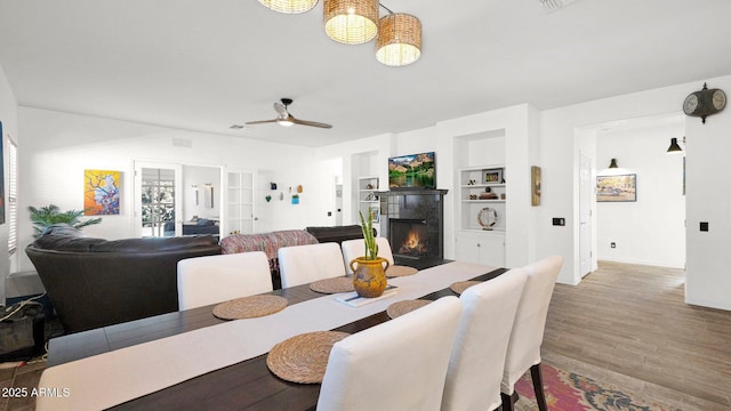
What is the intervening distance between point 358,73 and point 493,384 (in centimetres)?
314

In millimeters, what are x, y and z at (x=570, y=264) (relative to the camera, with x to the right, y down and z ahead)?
(2861, 821, 4523)

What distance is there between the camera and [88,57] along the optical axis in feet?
10.2

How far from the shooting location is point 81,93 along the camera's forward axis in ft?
13.5

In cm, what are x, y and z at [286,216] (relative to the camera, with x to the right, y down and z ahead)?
(-187, 26, 765)

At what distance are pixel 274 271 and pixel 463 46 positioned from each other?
274 centimetres

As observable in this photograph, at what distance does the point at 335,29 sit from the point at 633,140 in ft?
22.0

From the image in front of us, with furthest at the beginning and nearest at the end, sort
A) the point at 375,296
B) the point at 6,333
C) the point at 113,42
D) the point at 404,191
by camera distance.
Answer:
the point at 404,191
the point at 113,42
the point at 6,333
the point at 375,296

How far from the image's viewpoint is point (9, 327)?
7.91 ft

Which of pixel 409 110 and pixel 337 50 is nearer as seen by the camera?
pixel 337 50

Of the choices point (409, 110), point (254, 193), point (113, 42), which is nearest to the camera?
point (113, 42)

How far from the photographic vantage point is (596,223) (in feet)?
20.0

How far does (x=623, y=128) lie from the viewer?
5.06 meters

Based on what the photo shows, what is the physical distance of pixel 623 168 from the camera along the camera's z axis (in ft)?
20.2

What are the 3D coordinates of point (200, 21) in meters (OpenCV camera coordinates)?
(-1.27, -1.42, 2.50)

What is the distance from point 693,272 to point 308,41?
16.0ft

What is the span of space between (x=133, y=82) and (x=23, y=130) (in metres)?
2.48

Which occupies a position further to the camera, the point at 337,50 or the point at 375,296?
the point at 337,50

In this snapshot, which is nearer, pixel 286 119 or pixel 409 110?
pixel 286 119

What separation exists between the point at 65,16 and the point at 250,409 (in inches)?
127

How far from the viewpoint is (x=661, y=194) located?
18.9 ft

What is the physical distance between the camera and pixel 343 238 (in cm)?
381

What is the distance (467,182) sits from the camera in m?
5.63
